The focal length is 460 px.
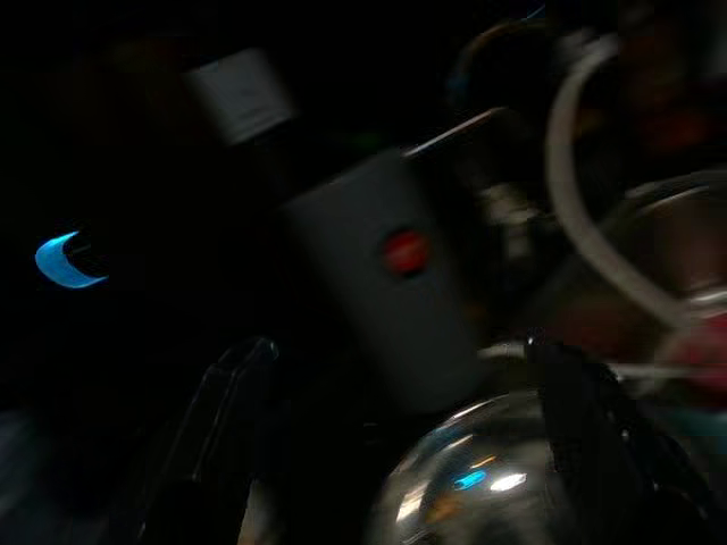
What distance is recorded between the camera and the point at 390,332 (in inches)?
16.52

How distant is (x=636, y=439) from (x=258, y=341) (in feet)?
0.26

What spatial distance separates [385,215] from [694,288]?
1.663 ft

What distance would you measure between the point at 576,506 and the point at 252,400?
61mm

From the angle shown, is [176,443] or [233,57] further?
[233,57]

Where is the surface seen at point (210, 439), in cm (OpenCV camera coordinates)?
(-2.4, 2.6, 7.1)

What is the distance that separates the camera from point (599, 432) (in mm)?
75

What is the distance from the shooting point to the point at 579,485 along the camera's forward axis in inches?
3.16

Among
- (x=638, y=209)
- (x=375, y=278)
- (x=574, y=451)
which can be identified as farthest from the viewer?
(x=638, y=209)

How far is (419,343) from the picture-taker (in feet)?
1.38

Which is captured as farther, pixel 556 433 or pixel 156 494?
pixel 556 433

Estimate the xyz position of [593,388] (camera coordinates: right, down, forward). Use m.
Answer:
(0.039, 0.021, 0.080)

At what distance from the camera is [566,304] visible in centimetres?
52.8

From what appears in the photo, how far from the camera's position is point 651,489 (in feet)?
0.20

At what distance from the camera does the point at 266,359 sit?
0.10 meters

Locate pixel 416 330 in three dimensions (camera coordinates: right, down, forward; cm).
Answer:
(4.3, 5.5, 41.7)

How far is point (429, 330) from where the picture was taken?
41.9 cm

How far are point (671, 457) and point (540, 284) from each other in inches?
20.73

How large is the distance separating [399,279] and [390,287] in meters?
0.01

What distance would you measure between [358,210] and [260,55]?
0.23 meters

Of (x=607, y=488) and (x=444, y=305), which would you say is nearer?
(x=607, y=488)

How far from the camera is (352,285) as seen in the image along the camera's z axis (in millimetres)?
410

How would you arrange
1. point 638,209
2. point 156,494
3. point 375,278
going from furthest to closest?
point 638,209
point 375,278
point 156,494
